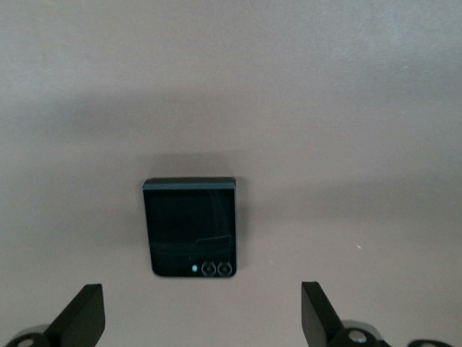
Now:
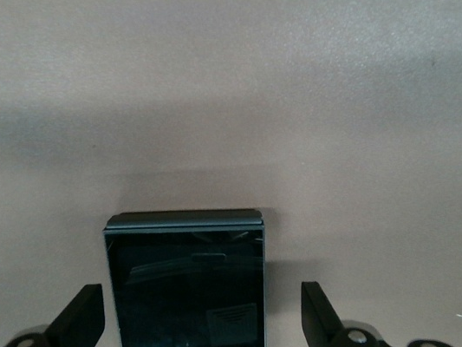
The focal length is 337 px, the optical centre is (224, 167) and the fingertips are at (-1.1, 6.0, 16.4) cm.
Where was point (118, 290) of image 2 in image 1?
[150, 223]
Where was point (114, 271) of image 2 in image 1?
[148, 211]
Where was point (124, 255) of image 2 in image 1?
[154, 202]
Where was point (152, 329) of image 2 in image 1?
[169, 247]
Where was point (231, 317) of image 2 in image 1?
[216, 242]
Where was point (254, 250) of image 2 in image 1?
[229, 200]
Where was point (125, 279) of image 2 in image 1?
[154, 216]
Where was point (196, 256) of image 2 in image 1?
[196, 204]
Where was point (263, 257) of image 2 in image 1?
[234, 205]
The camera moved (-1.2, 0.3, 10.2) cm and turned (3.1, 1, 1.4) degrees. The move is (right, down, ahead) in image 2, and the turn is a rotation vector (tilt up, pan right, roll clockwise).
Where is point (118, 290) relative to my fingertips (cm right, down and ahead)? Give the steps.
In image 1: (150, 223)
Lens distortion: small
With the camera's turn undone = (150, 223) rotated by (-3.1, -1, -1.4) degrees = (145, 244)
Parallax in y = 244 - 290 = -46 px
Pixels from centre = 244 - 167 = 77 px
Depth = (focal length * move down - pixels from centre * move ahead) / parallax = (337 * 0.3 - 77 * 10.2) / (-46) = (101.1 - 785.4) / (-46) = -684.3 / (-46) = 14.9 cm
Right of the camera = (x - centre x) * depth / focal length = (118 - 224) * 14.9 / 337 = -4.7 cm
Down from the camera = (y - centre y) * depth / focal length = (290 - 167) * 14.9 / 337 = 5.4 cm
Offset = (right, down, depth) - fingertips = (-4.7, 5.4, 14.9) - (-1.1, 6.0, 16.4) = (-3.6, -0.6, -1.5) cm
If I closed now, would that point be between the fingertips? maybe
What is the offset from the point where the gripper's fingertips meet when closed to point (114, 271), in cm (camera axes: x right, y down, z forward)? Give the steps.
In image 1: (148, 211)
Lens distortion: small
With the camera's turn undone = (148, 211) rotated by (-3.1, -1, -1.4) degrees = (142, 232)
Parallax in y = 232 - 271 = -39 px
Pixels from centre = 232 - 167 = 65 px
Depth = (focal length * move down - pixels from centre * move ahead) / parallax = (337 * 0.3 - 65 * 10.2) / (-39) = (101.1 - 663) / (-39) = -561.9 / (-39) = 14.4 cm
Right of the camera = (x - centre x) * depth / focal length = (114 - 224) * 14.4 / 337 = -4.7 cm
Down from the camera = (y - centre y) * depth / focal length = (271 - 167) * 14.4 / 337 = 4.4 cm
Offset = (right, down, depth) - fingertips = (-4.7, 4.4, 14.4) - (-1.1, 6.0, 16.4) = (-3.6, -1.6, -2.0) cm
If I closed now, would that point be between the fingertips? maybe
